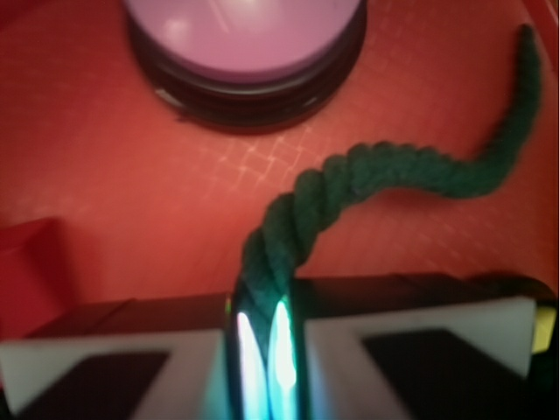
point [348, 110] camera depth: 111 millimeters
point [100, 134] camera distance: 108 millimeters
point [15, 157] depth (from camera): 107 millimeters
